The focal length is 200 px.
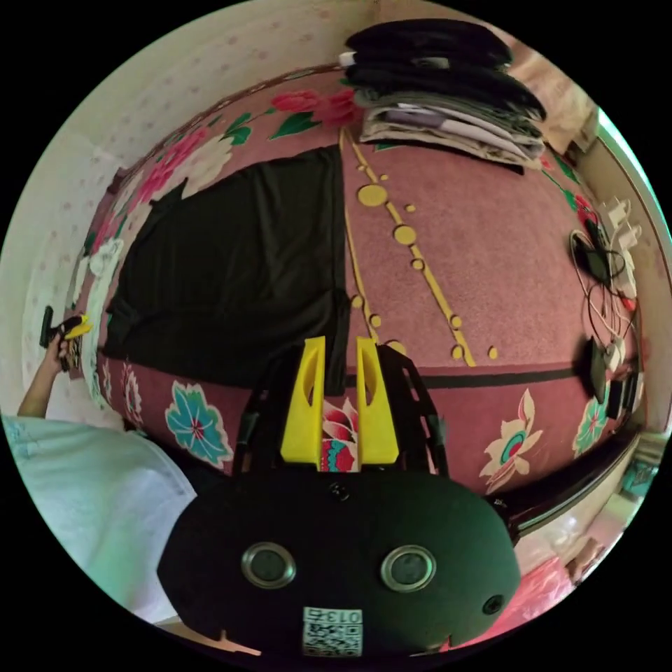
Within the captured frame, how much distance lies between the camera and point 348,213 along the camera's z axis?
31.2 cm

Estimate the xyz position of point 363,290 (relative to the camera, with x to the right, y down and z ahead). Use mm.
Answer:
(39, -76, 296)

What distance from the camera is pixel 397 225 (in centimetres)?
29.3

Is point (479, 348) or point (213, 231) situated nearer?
point (479, 348)

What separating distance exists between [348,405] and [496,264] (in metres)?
0.346

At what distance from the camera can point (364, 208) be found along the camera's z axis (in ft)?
1.008

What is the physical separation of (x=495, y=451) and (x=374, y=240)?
422mm

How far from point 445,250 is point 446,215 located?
7.7 cm

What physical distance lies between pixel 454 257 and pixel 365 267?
0.500ft

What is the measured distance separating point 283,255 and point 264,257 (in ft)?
0.122

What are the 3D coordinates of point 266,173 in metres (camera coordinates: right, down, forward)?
(-0.174, -0.401, 0.350)

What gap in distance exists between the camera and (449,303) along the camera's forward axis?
0.270m

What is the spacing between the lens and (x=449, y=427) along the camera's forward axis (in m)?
0.259

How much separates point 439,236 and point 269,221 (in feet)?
1.044

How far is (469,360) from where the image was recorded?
0.260m

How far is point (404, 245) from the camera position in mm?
289

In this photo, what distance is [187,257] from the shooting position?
1.211ft

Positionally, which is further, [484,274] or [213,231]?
[213,231]

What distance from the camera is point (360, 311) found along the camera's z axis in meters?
0.294

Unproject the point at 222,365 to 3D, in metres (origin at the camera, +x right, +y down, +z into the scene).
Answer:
(-0.212, 0.046, 0.322)

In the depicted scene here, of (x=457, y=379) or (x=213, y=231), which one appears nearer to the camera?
(x=457, y=379)
